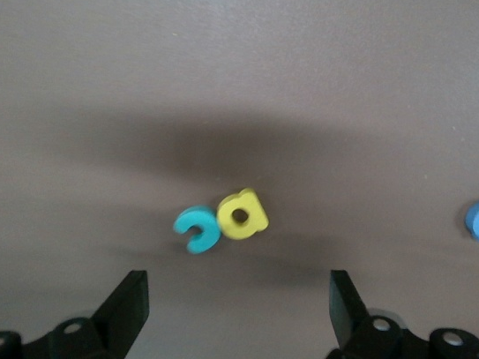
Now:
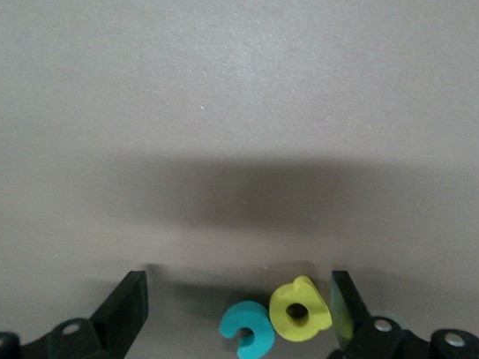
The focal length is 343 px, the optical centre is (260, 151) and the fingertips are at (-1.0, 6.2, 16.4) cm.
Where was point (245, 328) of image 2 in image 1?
[196, 226]
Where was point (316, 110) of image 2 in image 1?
[273, 50]
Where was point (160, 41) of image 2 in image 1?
out of view
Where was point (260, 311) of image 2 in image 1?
[210, 213]
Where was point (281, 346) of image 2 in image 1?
[225, 243]
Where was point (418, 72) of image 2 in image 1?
[361, 29]
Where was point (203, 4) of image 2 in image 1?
out of view
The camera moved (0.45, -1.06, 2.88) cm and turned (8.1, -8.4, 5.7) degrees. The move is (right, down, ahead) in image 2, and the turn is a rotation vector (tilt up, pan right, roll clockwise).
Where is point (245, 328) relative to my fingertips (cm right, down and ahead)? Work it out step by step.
Same point in image 1: (196, 226)
Lens distortion: small
Without the rotation = (196, 226) rotated by (-8.1, 8.4, -5.7) degrees = (256, 281)
Shift in y = 281 − 328 = -47 px
Pixels from centre = 281 − 151 = 130 px
Depth = (focal length × move down − pixels from centre × move ahead) / shift = (343 × (-1.06) − 130 × 2.88) / (-47) = (-363.58 − 374.4) / (-47) = -737.98 / (-47) = 15.7 cm
Right of the camera = (x − centre x) × depth / focal length = (245 − 260) × 15.7 / 343 = -0.7 cm
Down from the camera = (y − centre y) × depth / focal length = (328 − 151) × 15.7 / 343 = 8.1 cm
From the fingertips = (right, down, depth) − fingertips = (-0.7, 8.1, 15.7) − (-1.0, 6.2, 16.4) = (0.3, 1.9, -0.7) cm
Between the fingers? no
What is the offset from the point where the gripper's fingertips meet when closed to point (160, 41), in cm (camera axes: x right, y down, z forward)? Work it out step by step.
Same point in image 1: out of view, so can't triangulate
Depth ≈ 14.8 cm
Right of the camera = (x − centre x) × depth / focal length = (160 − 260) × 14.8 / 343 = -4.3 cm
Down from the camera = (y − centre y) × depth / focal length = (41 − 151) × 14.8 / 343 = -4.7 cm
From the fingertips = (right, down, depth) − fingertips = (-4.3, -4.7, 14.8) − (-1.0, 6.2, 16.4) = (-3.3, -10.9, -1.6) cm
Between the fingers? no
